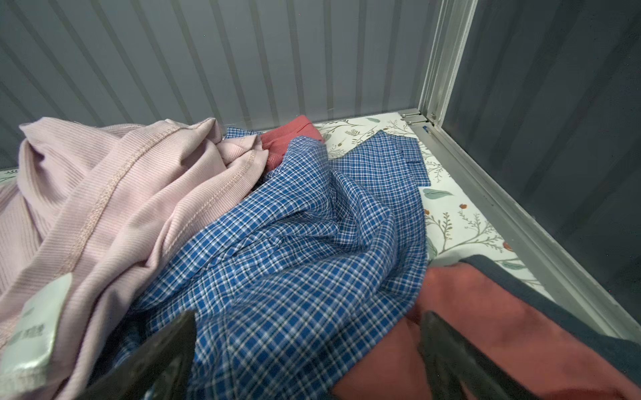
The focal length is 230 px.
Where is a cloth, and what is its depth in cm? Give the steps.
Location: (299, 278)
Edges: (218, 219), (357, 361)
Span in the image = sqrt((357 - 218)**2 + (361 - 219)**2) = 199 px
Real span ~ 11.5 cm
Depth = focal length * real span / span in the image = 230 * 11.5 / 199 = 13.3 cm
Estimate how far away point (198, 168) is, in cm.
17.3
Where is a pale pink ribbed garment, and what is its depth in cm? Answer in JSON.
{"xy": [114, 192], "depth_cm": 14.3}
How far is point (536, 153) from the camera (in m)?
0.245
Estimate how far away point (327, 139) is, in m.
0.372
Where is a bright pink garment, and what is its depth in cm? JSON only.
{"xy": [274, 139], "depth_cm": 31.7}
